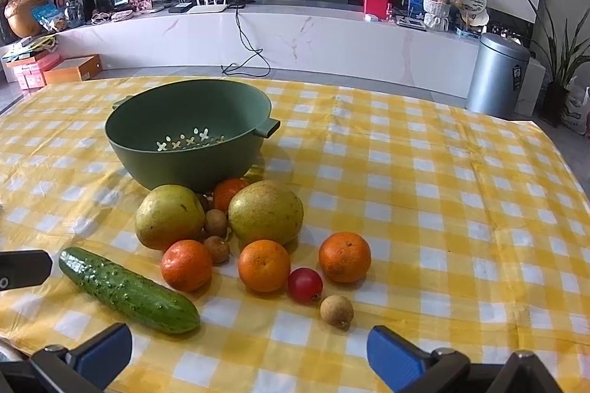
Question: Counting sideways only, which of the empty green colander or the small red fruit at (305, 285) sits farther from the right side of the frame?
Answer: The empty green colander.

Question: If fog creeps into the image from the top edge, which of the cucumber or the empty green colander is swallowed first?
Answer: The empty green colander.

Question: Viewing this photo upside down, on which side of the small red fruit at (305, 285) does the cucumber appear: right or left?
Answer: Right.

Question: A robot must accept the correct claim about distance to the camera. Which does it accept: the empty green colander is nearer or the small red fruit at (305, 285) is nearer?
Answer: The small red fruit is nearer.

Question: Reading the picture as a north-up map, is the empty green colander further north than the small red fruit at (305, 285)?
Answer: Yes.

